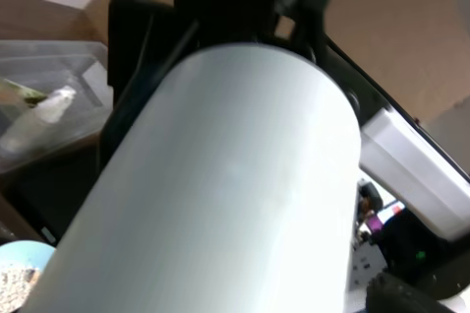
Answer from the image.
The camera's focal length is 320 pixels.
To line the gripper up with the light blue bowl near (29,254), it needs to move 23.6 cm left.
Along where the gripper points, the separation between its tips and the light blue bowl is 22.3 cm.
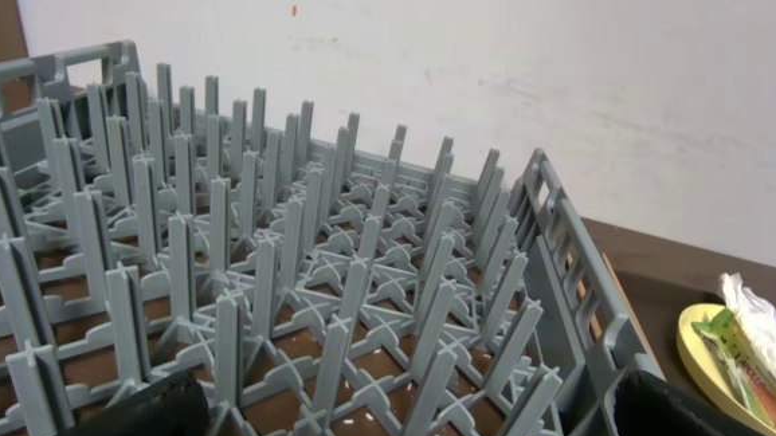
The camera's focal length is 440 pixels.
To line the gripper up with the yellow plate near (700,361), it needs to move 26.0 cm right.
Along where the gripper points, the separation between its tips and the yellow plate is 22.7 cm.
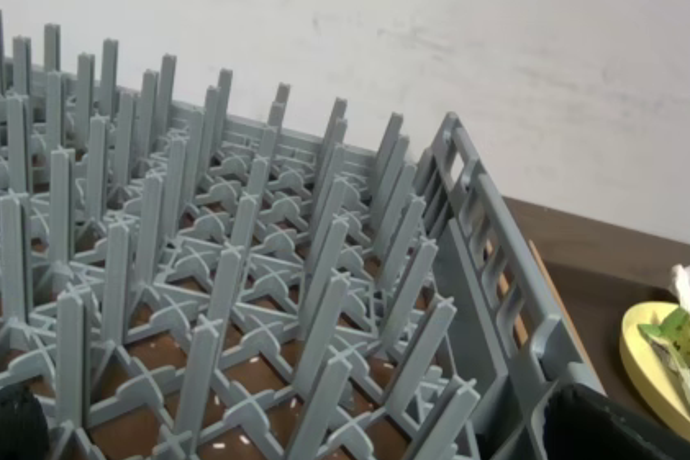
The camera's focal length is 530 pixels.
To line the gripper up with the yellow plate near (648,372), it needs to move 25.5 cm right.
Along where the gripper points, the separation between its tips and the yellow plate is 22.1 cm.
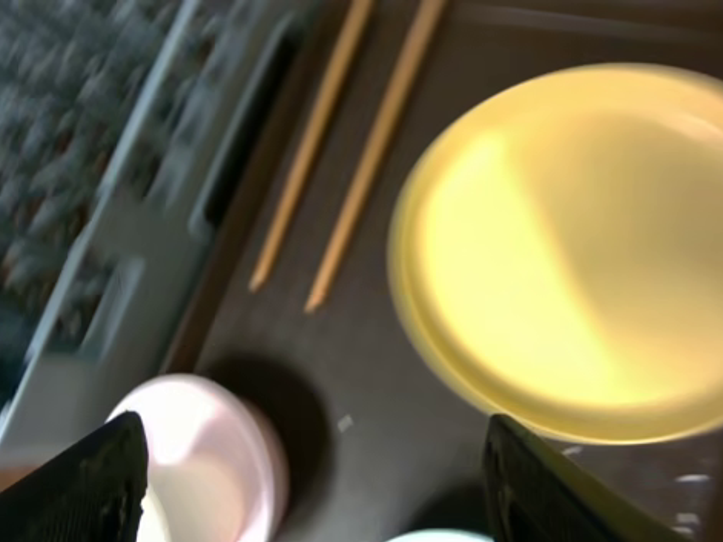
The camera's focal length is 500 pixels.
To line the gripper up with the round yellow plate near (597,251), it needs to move 14.3 cm right.
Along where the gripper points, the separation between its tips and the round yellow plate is 15.9 cm.
